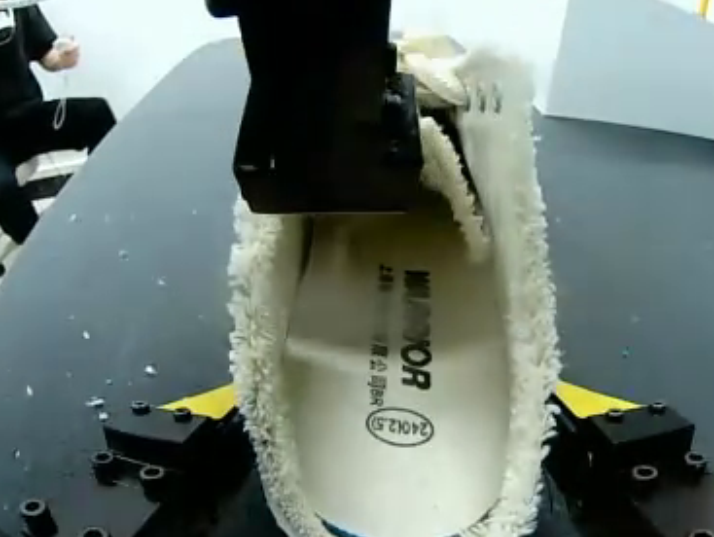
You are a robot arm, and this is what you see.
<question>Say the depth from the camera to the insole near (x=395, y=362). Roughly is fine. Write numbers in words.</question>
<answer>Five inches</answer>
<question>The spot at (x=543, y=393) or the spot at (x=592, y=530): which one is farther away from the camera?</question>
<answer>The spot at (x=543, y=393)</answer>
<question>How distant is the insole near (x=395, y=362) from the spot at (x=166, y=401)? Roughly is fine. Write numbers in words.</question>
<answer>Three inches</answer>
